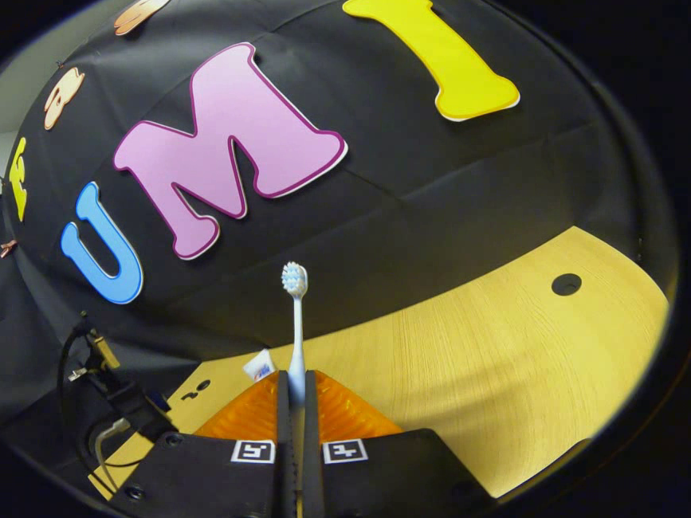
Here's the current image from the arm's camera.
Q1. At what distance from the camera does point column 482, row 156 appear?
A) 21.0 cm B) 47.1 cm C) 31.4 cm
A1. C) 31.4 cm

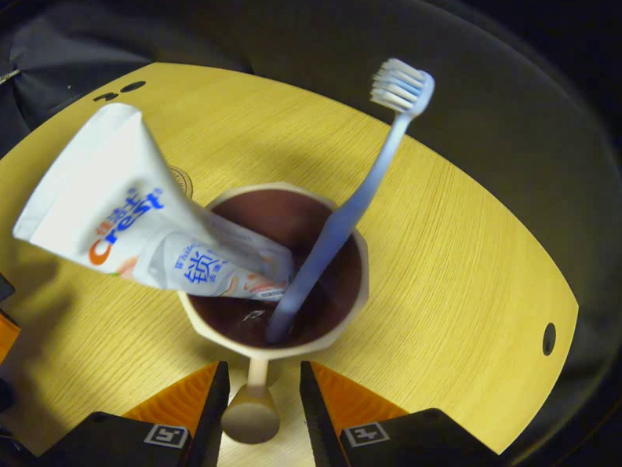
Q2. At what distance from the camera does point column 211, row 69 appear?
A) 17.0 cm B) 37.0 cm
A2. B) 37.0 cm

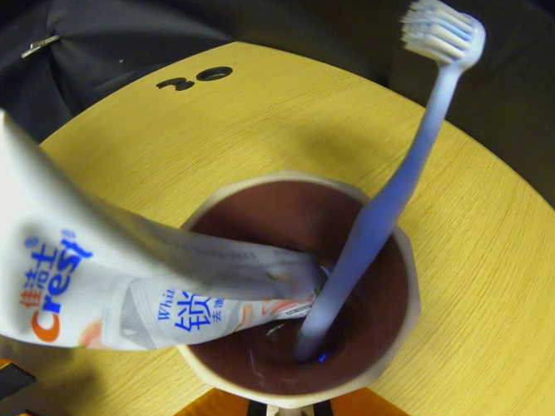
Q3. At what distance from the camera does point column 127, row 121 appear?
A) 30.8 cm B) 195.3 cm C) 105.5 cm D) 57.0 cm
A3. A) 30.8 cm

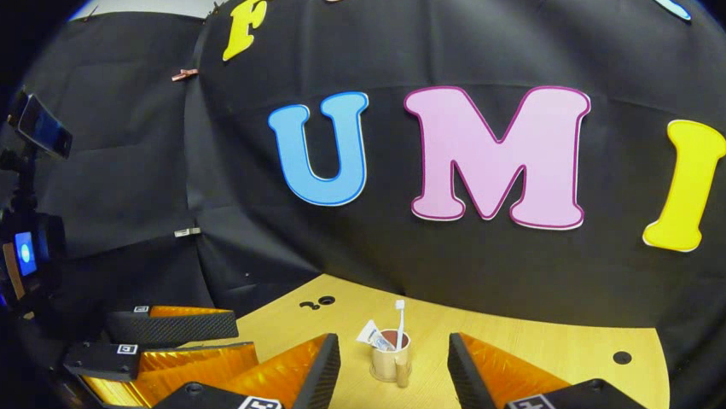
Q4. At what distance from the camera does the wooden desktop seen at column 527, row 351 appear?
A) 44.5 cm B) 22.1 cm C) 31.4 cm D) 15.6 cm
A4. A) 44.5 cm

